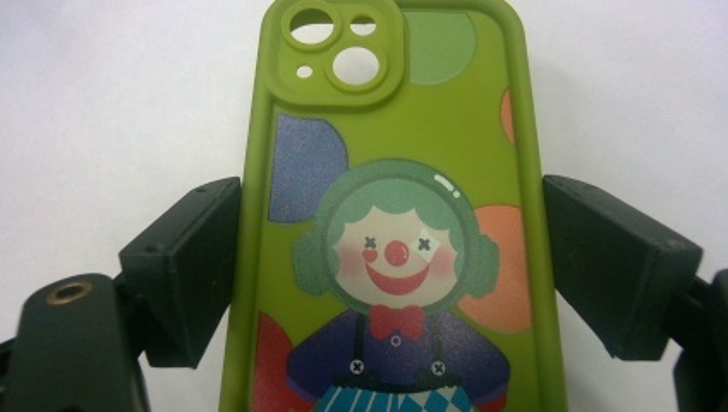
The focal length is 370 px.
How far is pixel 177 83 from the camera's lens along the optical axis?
171 millimetres

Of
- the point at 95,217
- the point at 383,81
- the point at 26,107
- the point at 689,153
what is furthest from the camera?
the point at 26,107

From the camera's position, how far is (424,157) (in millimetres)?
90

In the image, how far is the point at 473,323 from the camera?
8.1 cm

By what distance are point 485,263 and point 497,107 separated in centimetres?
3.9

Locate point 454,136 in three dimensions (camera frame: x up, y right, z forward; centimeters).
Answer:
(1.7, 2.2, 9.1)

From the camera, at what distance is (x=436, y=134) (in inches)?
3.61

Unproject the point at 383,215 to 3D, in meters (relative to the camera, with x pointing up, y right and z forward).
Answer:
(-0.002, 0.005, 0.087)

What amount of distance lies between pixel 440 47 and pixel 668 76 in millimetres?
104

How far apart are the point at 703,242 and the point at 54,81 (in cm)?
27.8

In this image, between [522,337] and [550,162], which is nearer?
[522,337]

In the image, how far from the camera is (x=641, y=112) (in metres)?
0.136

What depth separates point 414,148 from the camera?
9.1 centimetres

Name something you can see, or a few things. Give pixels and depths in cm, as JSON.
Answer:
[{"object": "case", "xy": [395, 129], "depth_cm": 9.2}]

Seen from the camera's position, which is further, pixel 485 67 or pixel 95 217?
pixel 95 217

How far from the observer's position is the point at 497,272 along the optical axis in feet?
0.275

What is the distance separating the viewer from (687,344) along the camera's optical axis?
61 mm

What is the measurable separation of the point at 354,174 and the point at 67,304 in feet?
0.195
